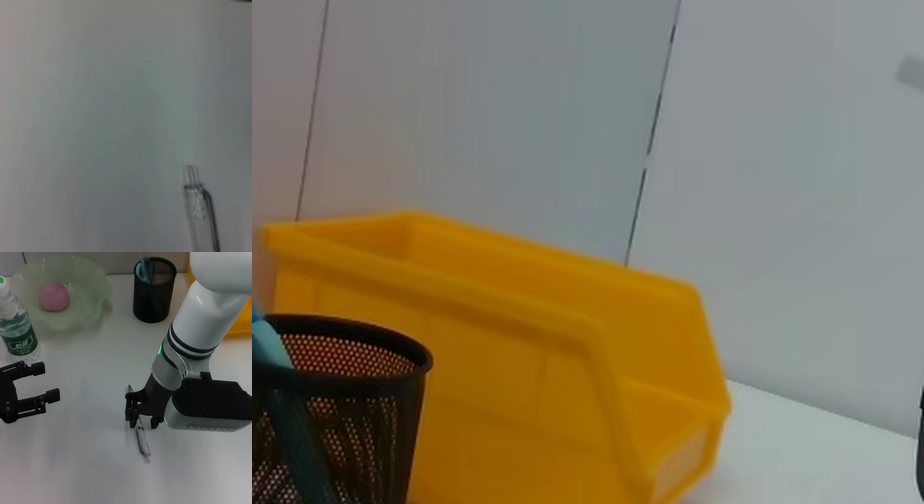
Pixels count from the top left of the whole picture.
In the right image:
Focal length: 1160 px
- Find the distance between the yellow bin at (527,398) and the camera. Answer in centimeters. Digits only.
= 52.8
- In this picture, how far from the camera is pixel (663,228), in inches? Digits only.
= 37.7
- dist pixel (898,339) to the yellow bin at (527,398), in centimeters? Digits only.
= 44.1
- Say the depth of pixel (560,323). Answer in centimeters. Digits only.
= 51.2
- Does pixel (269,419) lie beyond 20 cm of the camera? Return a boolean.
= True
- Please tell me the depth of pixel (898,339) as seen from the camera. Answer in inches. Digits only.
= 34.7
